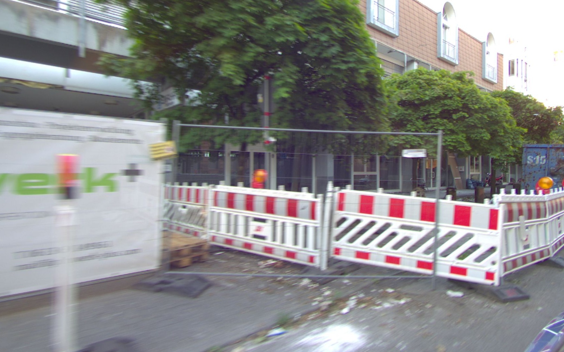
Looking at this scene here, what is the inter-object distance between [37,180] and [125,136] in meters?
0.92

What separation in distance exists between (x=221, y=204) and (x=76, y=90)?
22.5ft

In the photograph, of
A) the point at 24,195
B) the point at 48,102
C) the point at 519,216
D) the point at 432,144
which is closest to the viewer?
the point at 24,195

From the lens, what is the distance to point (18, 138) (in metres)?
3.19

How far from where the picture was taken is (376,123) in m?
6.48

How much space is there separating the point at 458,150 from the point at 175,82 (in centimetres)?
863

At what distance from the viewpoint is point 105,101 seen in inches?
434

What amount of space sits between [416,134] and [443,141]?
2.51 ft

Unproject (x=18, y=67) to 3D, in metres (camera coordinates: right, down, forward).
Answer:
(-6.78, -2.70, 8.56)

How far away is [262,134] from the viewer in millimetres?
6055

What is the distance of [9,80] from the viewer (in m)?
8.58

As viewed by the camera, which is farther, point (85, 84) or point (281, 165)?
point (281, 165)

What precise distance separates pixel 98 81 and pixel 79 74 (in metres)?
0.49

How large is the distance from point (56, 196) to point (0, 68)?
24.2 ft

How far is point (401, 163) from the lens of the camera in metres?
19.9

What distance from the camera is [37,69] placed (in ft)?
28.9

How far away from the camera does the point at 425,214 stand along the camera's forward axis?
32.4 feet

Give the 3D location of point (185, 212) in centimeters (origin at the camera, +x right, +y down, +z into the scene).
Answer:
(-188, 67, 655)

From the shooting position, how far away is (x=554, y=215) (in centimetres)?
566

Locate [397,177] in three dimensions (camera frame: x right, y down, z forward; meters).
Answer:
(7.03, 0.07, 20.10)

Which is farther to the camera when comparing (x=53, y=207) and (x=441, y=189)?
(x=441, y=189)

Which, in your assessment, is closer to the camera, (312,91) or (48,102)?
(312,91)

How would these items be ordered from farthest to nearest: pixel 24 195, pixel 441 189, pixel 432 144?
pixel 441 189
pixel 432 144
pixel 24 195
